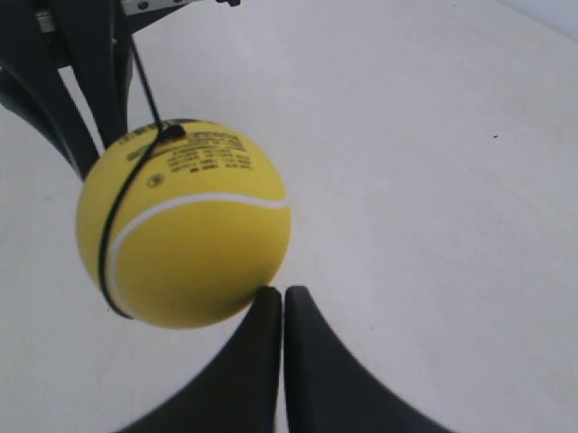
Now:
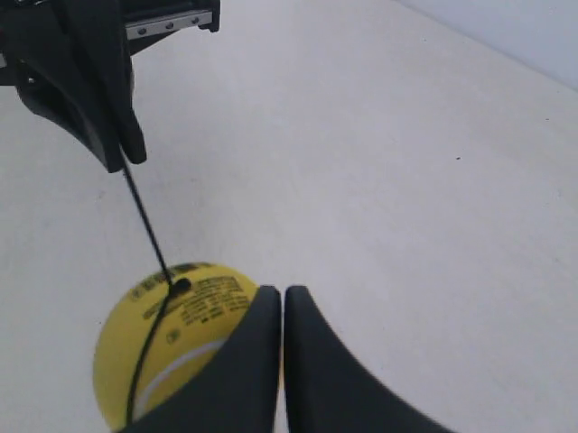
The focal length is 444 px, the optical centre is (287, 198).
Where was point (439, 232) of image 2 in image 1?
[479, 220]
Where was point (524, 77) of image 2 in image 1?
[565, 49]
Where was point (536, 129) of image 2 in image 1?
out of view
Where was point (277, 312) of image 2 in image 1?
on the gripper
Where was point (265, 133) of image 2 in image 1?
[284, 105]
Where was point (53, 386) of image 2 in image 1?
[60, 383]
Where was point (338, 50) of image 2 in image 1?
[361, 15]
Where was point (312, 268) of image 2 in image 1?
[341, 257]
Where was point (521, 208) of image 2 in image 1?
[569, 195]
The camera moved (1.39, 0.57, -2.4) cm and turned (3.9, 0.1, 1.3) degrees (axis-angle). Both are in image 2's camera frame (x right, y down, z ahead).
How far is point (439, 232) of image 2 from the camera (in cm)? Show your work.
Match in image 1: (479, 220)
Lens distortion: small
With the camera's turn undone = (479, 220) rotated by (-3.9, -0.1, -1.3) degrees = (480, 246)
Shift in x = 480 − 439 = 41 px
Pixels from centre = 480 − 287 = 193 px
Depth = (focal length × move right − pixels from centre × move ahead) / shift = (444 × 1.39 − 193 × (-2.4)) / 41 = (617.16 − (-463.2)) / 41 = 1080.36 / 41 = 26.4 cm
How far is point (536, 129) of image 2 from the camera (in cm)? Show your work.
Match in image 1: out of view, so can't triangulate
Depth by eye ≈ 33.4 cm
